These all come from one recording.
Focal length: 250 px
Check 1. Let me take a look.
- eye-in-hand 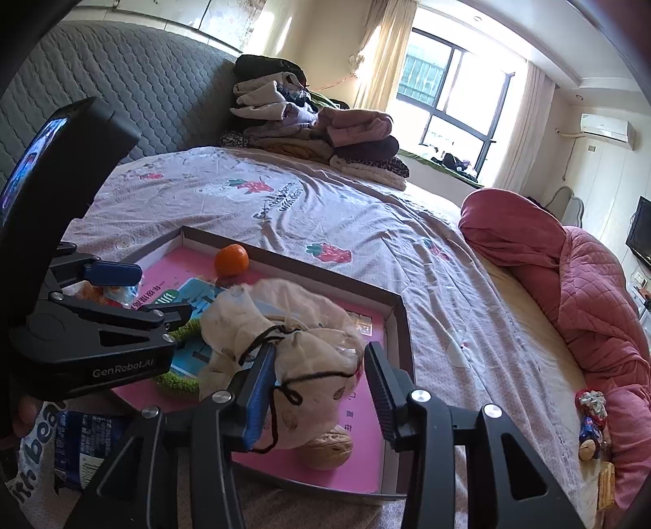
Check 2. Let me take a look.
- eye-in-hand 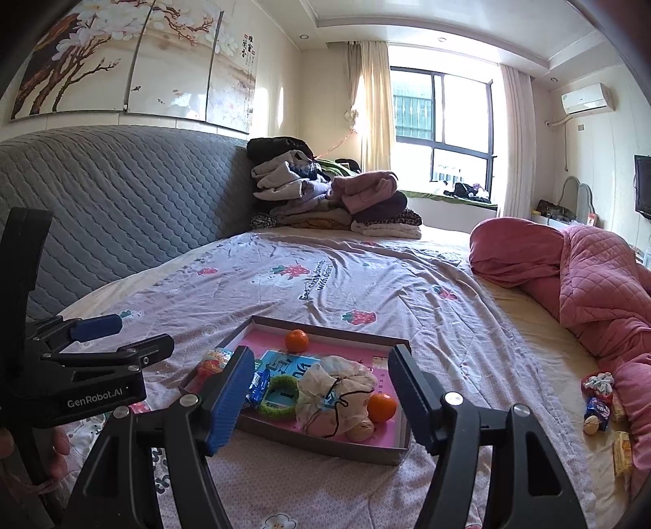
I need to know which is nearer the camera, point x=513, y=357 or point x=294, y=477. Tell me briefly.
It's point x=294, y=477.
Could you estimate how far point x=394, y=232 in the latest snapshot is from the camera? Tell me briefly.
Somewhere near 1248mm.
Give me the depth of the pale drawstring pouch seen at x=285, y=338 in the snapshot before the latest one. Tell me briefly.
Its depth is about 115mm.
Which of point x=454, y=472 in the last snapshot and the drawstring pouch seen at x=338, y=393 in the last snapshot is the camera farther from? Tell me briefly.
My answer is the drawstring pouch seen at x=338, y=393 in the last snapshot.
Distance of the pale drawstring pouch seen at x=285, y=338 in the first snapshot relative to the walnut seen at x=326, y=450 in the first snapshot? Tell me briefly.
74mm or so.
